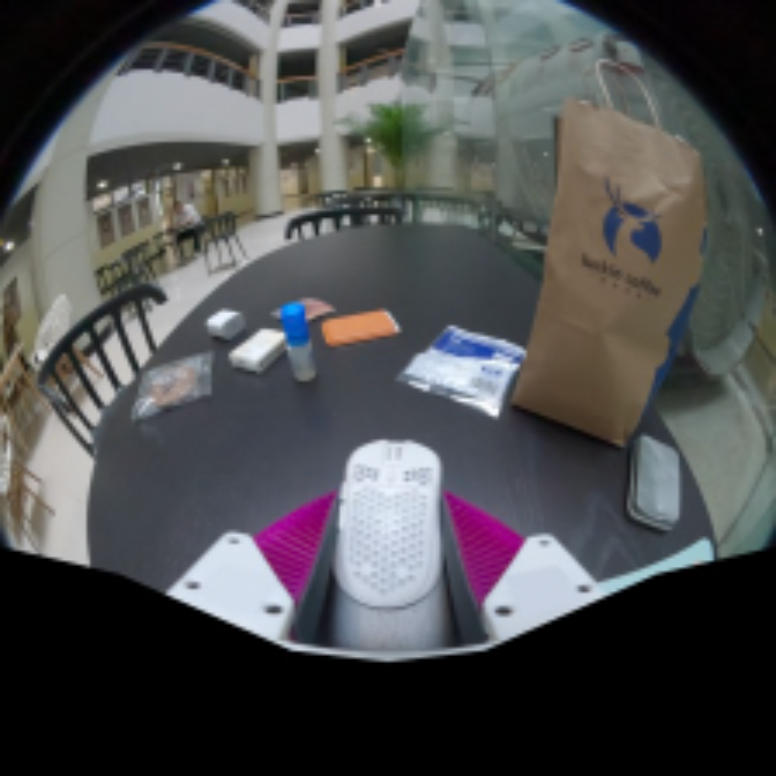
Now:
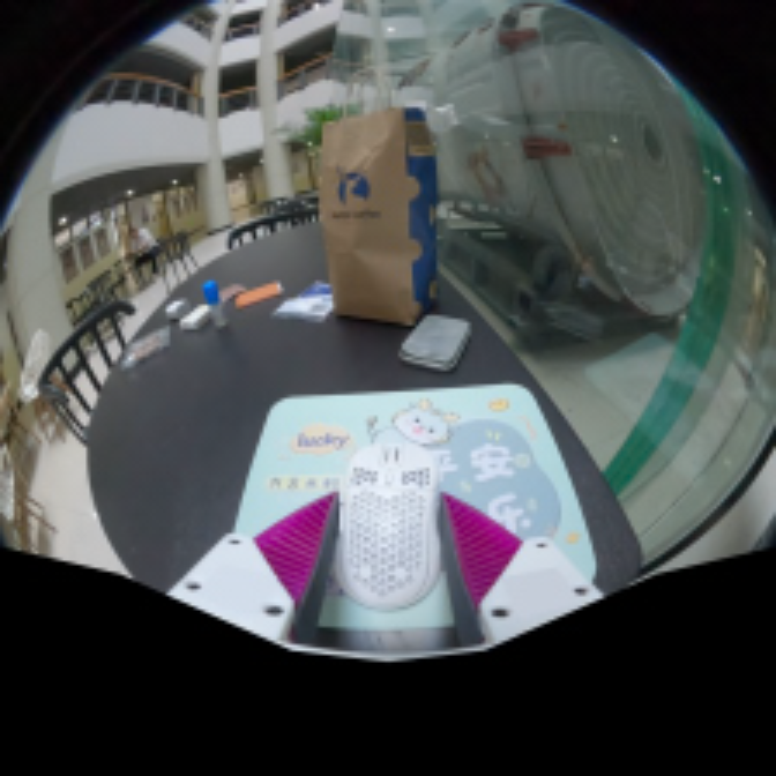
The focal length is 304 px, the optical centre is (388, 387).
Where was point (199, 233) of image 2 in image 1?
[246, 216]
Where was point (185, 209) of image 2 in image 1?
[234, 190]
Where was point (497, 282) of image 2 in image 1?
hidden
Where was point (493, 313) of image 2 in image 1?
hidden
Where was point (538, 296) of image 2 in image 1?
hidden
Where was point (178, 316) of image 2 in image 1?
[226, 338]
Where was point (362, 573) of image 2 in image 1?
moved
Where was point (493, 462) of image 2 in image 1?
out of view
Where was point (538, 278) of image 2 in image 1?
hidden
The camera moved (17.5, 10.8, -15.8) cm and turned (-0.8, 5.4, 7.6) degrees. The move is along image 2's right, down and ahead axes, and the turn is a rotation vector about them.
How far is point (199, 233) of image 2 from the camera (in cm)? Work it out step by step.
In image 1: (246, 216)
Lens distortion: too large to triangulate
Estimated depth ≈ 544.8 cm
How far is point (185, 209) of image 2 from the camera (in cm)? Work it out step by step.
In image 1: (234, 190)
Lens distortion: too large to triangulate
Estimated depth ≈ 486.5 cm
